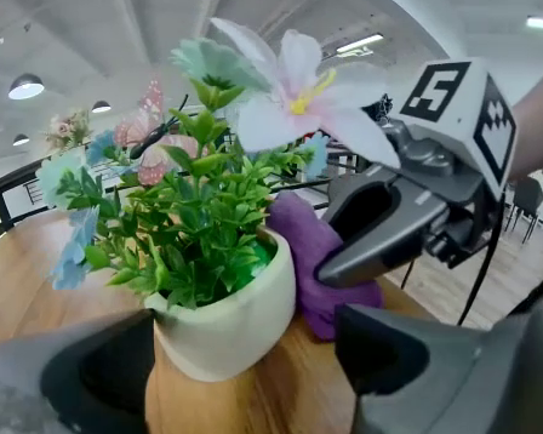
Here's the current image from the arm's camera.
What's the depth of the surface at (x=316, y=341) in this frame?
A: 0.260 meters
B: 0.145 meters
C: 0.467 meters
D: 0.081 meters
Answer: B
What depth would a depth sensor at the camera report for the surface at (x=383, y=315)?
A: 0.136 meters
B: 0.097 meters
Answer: B
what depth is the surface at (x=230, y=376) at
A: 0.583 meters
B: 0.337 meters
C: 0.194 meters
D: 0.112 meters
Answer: D
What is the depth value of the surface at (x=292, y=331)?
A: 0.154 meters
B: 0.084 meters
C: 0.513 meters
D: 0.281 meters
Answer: A
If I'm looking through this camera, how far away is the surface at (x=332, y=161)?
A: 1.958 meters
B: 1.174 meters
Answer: A
